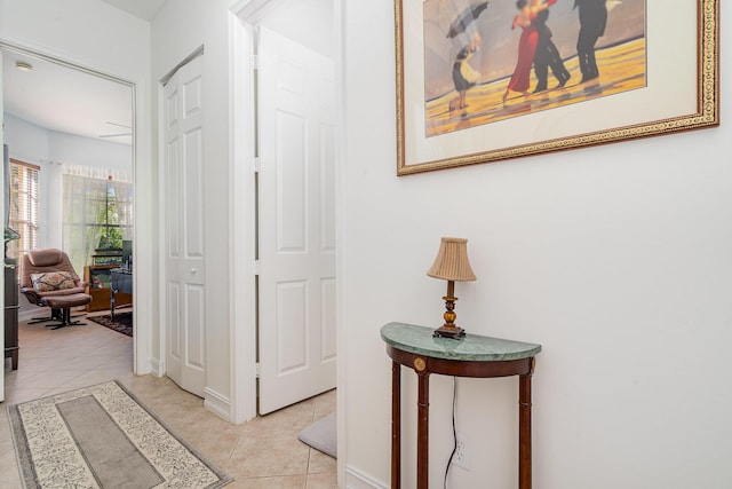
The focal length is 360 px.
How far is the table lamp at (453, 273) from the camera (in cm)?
114.8
